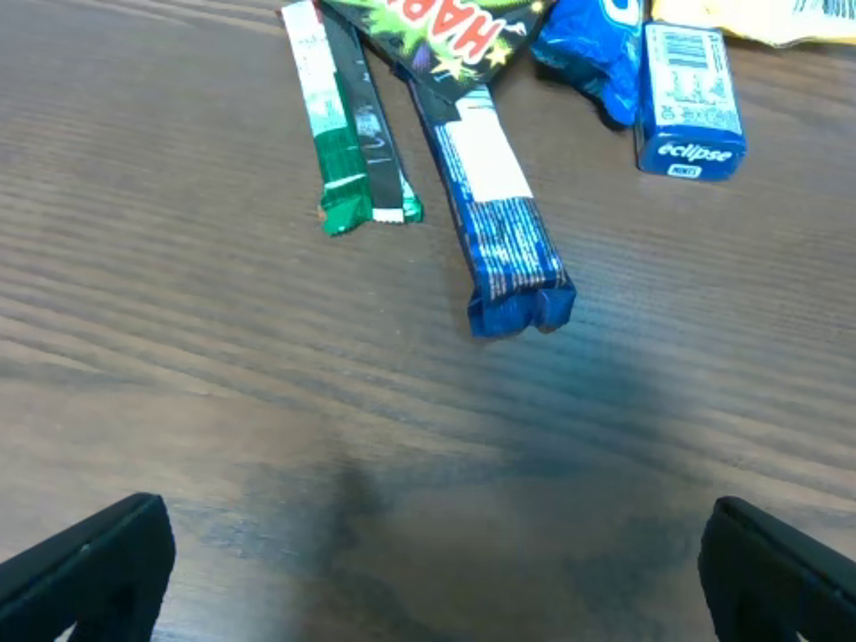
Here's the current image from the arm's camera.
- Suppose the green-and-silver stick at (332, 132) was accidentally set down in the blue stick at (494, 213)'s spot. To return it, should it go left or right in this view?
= left
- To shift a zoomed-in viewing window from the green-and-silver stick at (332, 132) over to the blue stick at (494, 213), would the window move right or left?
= right
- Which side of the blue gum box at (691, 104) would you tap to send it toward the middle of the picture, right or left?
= right
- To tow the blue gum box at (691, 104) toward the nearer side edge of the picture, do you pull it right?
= yes
